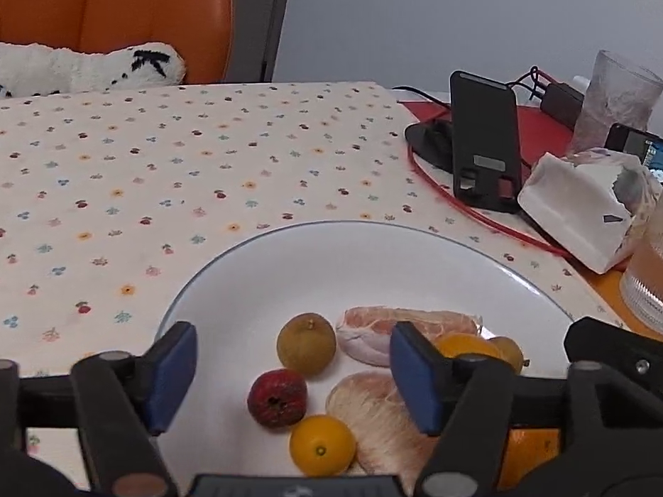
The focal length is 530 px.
How wide do my fingers need to spread to hold the small dark red fruit, in mm? Answer: 23 millimetres.
distance camera the small dark red fruit
Measure in mm. Answer: 195 millimetres.
Depth of the round white ceramic plate from the viewer, in mm? Answer: 261 millimetres.
How far off is the orange at column 322, row 446 from whoever took this picture, in mm? Answer: 178 millimetres.
